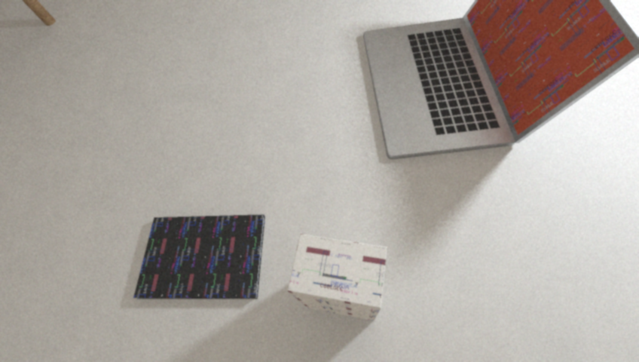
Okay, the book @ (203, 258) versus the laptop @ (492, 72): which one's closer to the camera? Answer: book
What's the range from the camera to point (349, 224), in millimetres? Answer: 542
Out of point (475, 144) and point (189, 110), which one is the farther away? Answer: point (189, 110)
